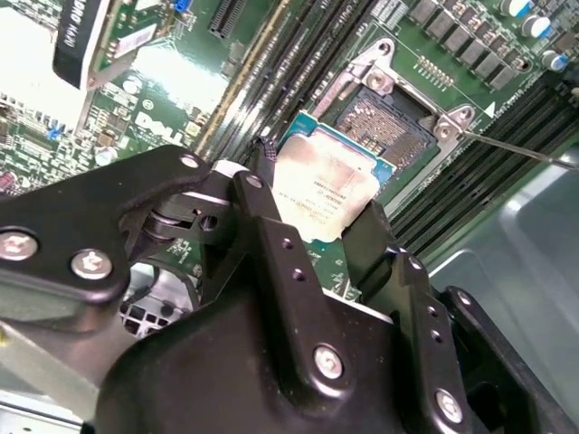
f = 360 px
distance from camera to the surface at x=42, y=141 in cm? 20
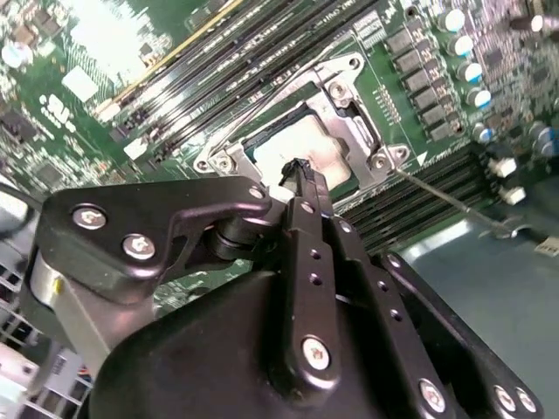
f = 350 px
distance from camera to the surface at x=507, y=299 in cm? 17
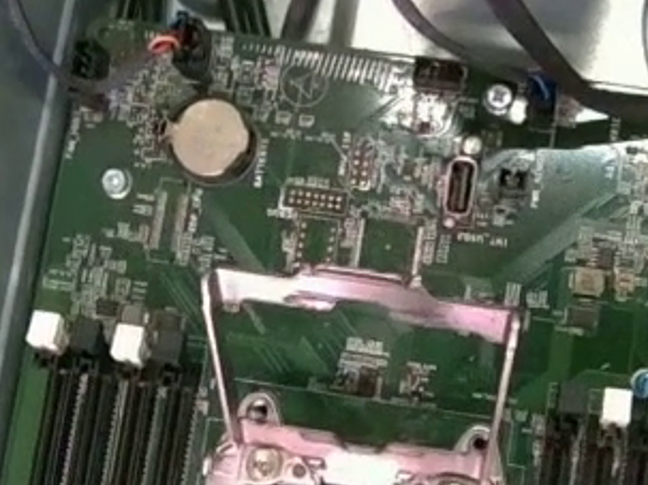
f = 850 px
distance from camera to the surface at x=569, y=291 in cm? 21
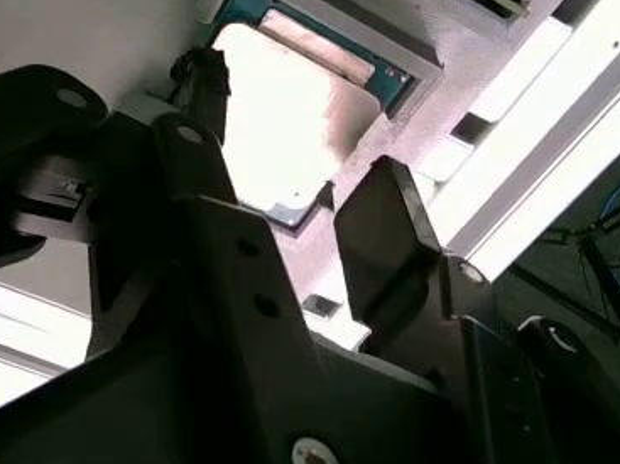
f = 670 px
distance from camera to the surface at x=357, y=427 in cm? 8
